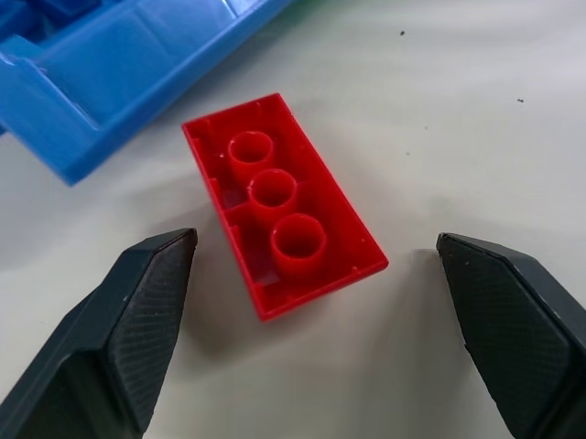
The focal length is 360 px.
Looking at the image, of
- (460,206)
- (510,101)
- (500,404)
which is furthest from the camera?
(510,101)

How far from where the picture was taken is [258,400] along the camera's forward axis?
8.9 cm

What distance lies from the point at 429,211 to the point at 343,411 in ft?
0.21

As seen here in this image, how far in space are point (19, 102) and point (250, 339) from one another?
3.42 inches

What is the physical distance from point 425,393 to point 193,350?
0.06 m

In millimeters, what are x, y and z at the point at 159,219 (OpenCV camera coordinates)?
(-43, 0, 116)

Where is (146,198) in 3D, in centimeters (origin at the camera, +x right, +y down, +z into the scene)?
(-4.9, -0.7, 12.0)

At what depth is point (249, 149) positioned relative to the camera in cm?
10.2

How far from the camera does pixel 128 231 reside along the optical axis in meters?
0.11

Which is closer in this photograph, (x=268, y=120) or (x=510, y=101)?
(x=268, y=120)

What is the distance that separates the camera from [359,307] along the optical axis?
10.1 cm

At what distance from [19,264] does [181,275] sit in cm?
6.2

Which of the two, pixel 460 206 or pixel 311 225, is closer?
pixel 311 225

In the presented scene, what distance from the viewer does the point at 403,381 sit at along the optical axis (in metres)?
0.09

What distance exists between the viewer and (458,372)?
9.2 cm

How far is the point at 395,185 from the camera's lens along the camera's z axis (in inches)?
4.77

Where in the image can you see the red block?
(281,202)

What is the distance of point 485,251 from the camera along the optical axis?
3.14 inches
